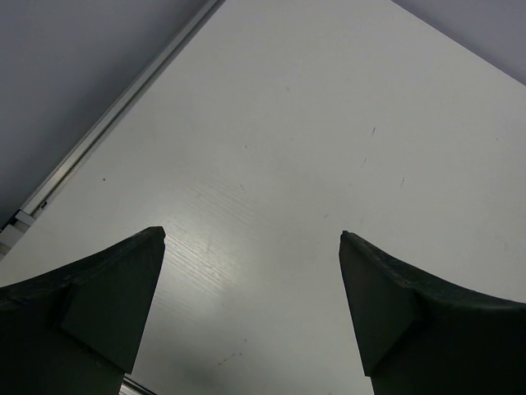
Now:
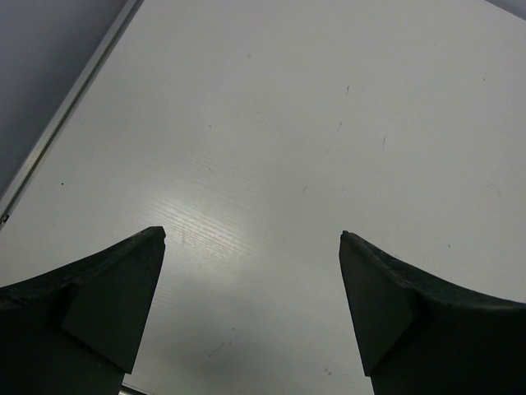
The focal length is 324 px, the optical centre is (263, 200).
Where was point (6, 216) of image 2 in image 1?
[45, 203]
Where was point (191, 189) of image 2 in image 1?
[221, 201]
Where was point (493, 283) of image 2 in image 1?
hidden
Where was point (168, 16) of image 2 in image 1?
[219, 44]
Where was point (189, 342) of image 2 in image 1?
[201, 349]
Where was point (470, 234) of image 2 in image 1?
[476, 280]
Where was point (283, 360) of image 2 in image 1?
[289, 379]
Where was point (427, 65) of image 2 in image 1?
[446, 119]
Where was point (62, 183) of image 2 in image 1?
[103, 180]
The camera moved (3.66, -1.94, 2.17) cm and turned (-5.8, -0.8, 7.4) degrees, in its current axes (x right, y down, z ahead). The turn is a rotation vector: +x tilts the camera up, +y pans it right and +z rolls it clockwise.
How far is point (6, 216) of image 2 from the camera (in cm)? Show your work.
Match in image 1: (45, 203)
Lens distortion: small
Without the rotation = (45, 203) rotated by (5.8, 0.8, -7.4) degrees = (52, 198)
Shift in x = 52 - 6 = 46 px
Pixels from centre = 52 - 263 = -211 px
Depth = (focal length * move right - pixels from centre * move ahead) / shift = (324 * 3.66 - (-211) * 2.17) / 46 = (1185.84 - (-457.87)) / 46 = 1643.71 / 46 = 35.7 cm
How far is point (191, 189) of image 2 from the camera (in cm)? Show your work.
Match in image 1: (221, 201)
Lens distortion: small
Without the rotation = (221, 201) rotated by (5.8, 0.8, -7.4) degrees = (224, 173)
Shift in x = 224 - 191 = 33 px
Pixels from centre = 224 - 263 = -39 px
Depth = (focal length * move right - pixels from centre * move ahead) / shift = (324 * 3.66 - (-39) * 2.17) / 33 = (1185.84 - (-84.63)) / 33 = 1270.47 / 33 = 38.5 cm
